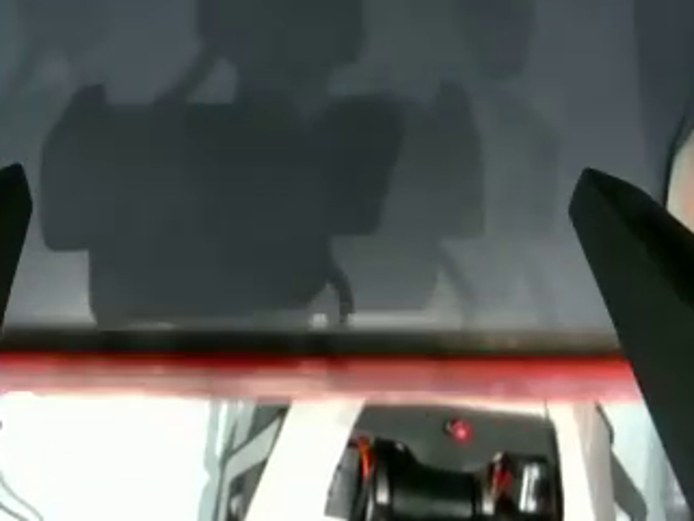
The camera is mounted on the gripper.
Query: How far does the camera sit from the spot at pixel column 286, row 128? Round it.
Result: 18 cm
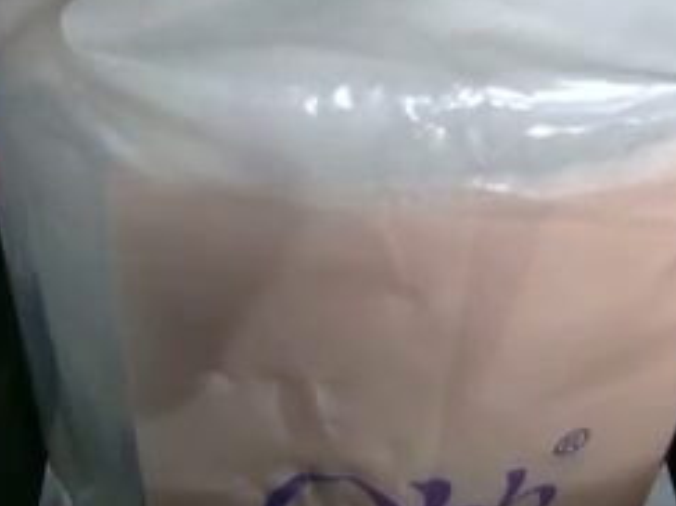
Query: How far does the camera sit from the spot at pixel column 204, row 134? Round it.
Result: 7 cm
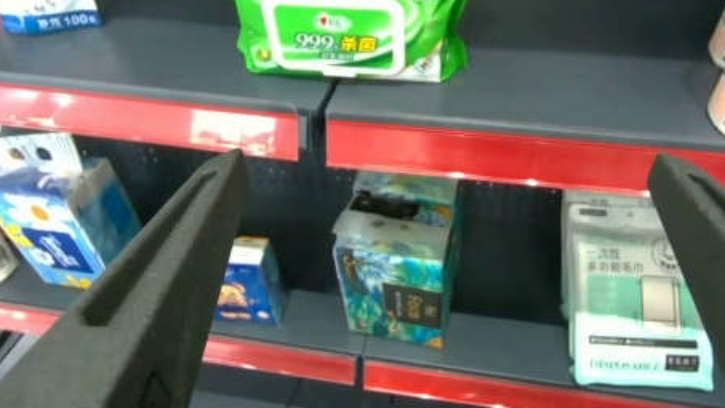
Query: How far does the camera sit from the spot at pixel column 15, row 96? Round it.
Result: 50 cm
